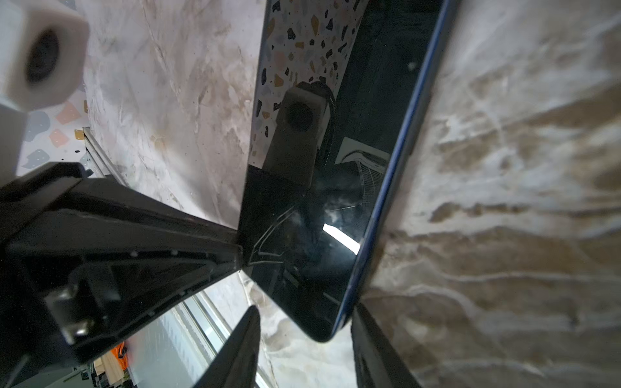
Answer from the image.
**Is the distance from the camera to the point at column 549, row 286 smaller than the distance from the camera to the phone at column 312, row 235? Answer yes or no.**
Yes

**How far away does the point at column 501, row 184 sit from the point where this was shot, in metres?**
0.064

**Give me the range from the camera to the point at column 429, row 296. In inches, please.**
3.2

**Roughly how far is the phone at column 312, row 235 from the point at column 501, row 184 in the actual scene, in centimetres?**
6.9

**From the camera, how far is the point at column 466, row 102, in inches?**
2.6

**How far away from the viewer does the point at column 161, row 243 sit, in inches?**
3.8

